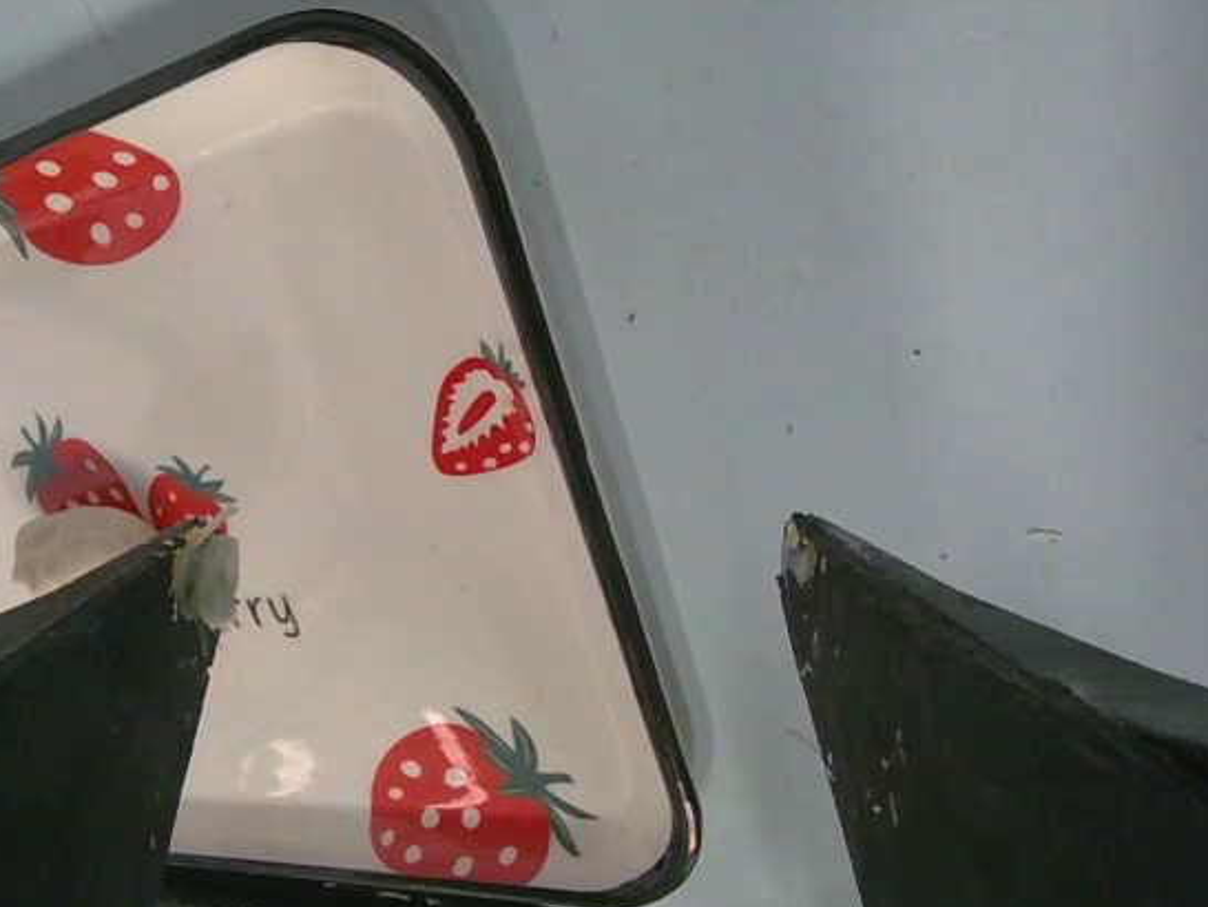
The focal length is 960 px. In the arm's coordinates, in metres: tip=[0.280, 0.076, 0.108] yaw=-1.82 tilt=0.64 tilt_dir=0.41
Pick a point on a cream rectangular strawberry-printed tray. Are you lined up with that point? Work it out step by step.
Cream rectangular strawberry-printed tray: at (186, 315)
Spot straight below the gripper: (665, 357)
Gap right in the picture ≈ -0.144 m
Gap up in the picture ≈ -0.006 m (measured parallel to the ground, though from here the point appears above the landing spot)
Picture right, in the arm's axes = (cos(yaw), sin(yaw)) = (cos(-1.82), sin(-1.82)) = (-0.247, -0.969)
Picture up, in the arm's axes = (-sin(yaw), cos(yaw)) = (0.969, -0.247)
Move = gap right * picture right + gap up * picture up = -0.144 * (-0.247, -0.969) + (-0.006) * (0.969, -0.247) = (0.030, 0.141) m
Goal = tip + move = (0.280, 0.076) + (0.030, 0.141) = (0.310, 0.217) m
Distance to move = sqrt(0.030^2 + 0.141^2) = 0.144 m
Lined up (within 0.02 m)? 0.144 >= 0.02, so no
